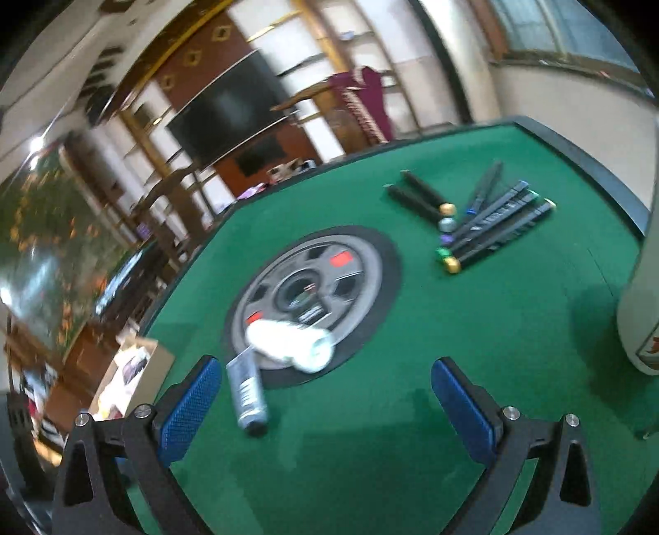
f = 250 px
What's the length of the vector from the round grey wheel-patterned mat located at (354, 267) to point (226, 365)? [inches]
6.9 in
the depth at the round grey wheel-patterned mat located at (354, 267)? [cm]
26.9 cm
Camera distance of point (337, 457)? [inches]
5.2 in
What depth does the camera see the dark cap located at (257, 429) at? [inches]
6.6 in
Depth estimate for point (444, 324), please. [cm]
17.3 cm
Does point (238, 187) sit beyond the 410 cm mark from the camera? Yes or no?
No
